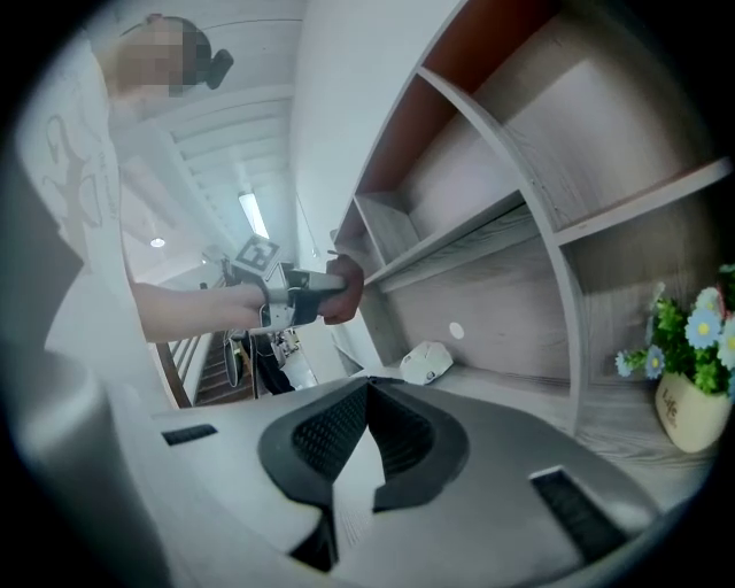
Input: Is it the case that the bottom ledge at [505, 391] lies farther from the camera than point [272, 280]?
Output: yes
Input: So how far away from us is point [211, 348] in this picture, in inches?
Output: roughly 108.0 in
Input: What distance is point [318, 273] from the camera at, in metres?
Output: roughly 0.292 m
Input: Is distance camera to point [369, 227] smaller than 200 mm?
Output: no
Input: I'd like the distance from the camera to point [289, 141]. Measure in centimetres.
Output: roughly 144.3 cm
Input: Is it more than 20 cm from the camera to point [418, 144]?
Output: yes
